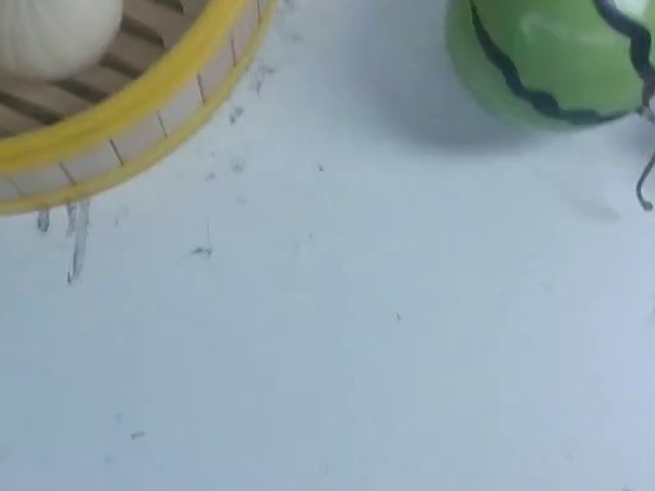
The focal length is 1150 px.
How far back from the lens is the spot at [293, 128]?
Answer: 425 millimetres
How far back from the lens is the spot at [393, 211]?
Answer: 418 millimetres
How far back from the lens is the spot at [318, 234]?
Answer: 416 millimetres
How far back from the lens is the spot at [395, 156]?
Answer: 423 millimetres
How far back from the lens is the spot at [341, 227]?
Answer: 417 millimetres
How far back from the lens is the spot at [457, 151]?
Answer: 424 millimetres
